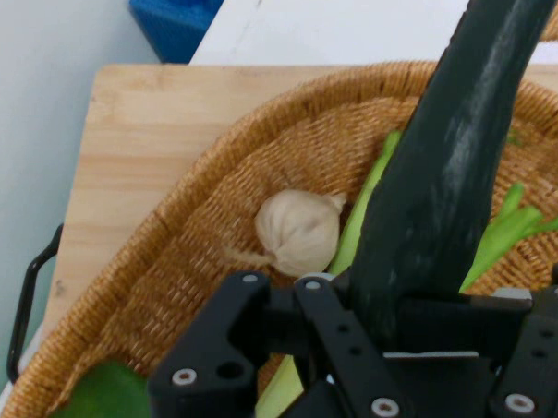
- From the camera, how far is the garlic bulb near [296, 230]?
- From the viewpoint of this photo, the garlic bulb near [296, 230] is 0.301 m away.
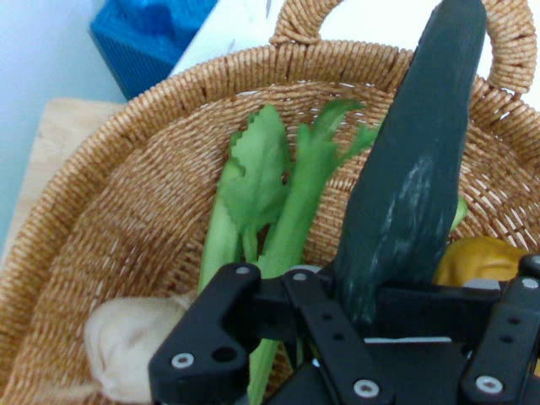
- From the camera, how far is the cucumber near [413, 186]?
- From the viewpoint of this photo, the cucumber near [413, 186] is 0.148 m away.
